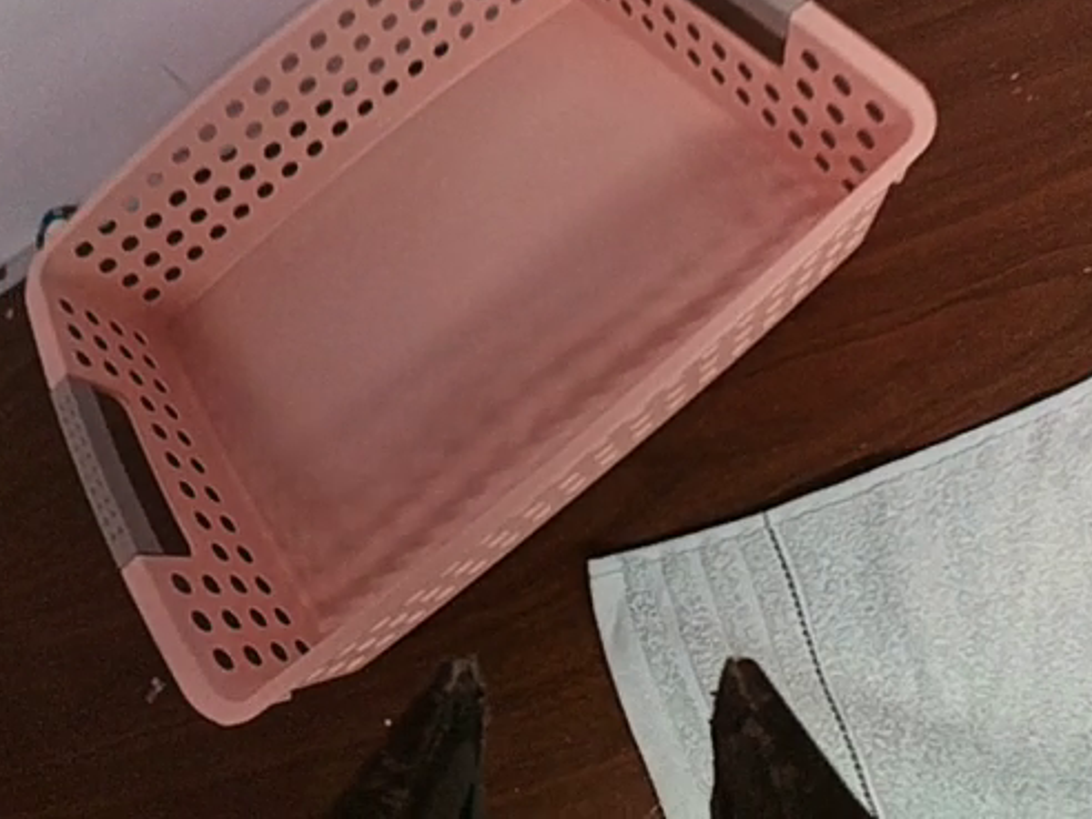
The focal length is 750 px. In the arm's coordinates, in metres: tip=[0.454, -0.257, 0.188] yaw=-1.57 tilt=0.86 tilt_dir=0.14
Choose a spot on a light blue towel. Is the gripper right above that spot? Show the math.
Light blue towel: pixel (1019, 620)
Going straight down, the gripper lands at: (668, 651)
Error right in the picture ≈ 0.131 m
Error up in the picture ≈ 0.001 m
Picture right, in the arm's axes = (cos(yaw), sin(yaw)) = (cos(-1.57), sin(-1.57)) = (0.001, -1.000)
Picture up, in the arm's axes = (-sin(yaw), cos(yaw)) = (1.000, 0.001)
Move = error right · picture right + error up · picture up = 0.131 · (0.001, -1.000) + 0.001 · (1.000, 0.001) = (0.001, -0.131) m
Goal = tip + move = (0.454, -0.257) + (0.001, -0.131) = (0.455, -0.388) m
Length of the move = √(0.001² + (-0.131)²) = 0.131 m
Lined up (within 0.02 m)? 0.131 ≥ 0.02, so no
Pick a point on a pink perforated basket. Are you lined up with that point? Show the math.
Pink perforated basket: pixel (507, 196)
Going straight down, the gripper lands at: (668, 651)
Error right in the picture ≈ -0.064 m
Error up in the picture ≈ 0.184 m
Picture right, in the arm's axes = (cos(yaw), sin(yaw)) = (cos(-1.57), sin(-1.57)) = (0.001, -1.000)
Picture up, in the arm's axes = (-sin(yaw), cos(yaw)) = (1.000, 0.001)
Move = error right · picture right + error up · picture up = -0.064 · (0.001, -1.000) + 0.184 · (1.000, 0.001) = (0.184, 0.064) m
Goal = tip + move = (0.454, -0.257) + (0.184, 0.064) = (0.638, -0.193) m
Length of the move = √(0.184² + 0.064²) = 0.195 m
Lined up (within 0.02 m)? 0.195 ≥ 0.02, so no
